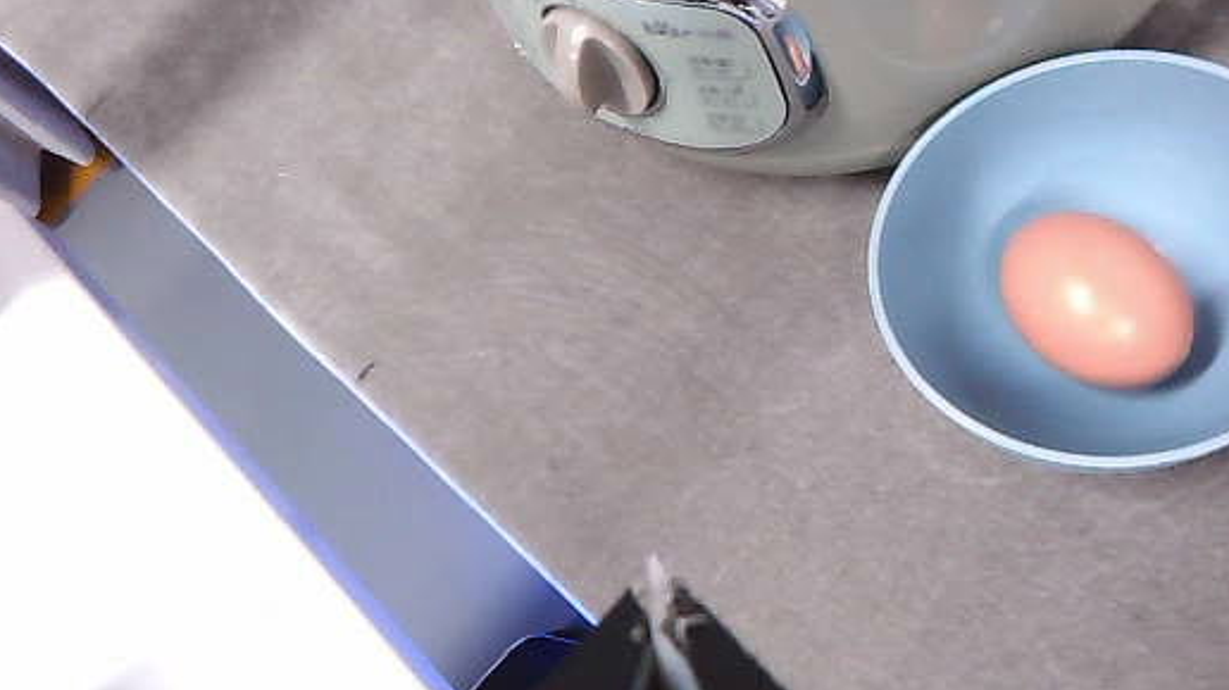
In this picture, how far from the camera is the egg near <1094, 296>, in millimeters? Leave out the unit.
299

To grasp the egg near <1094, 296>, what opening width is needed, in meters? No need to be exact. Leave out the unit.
0.04

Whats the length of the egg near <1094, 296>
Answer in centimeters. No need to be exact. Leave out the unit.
6

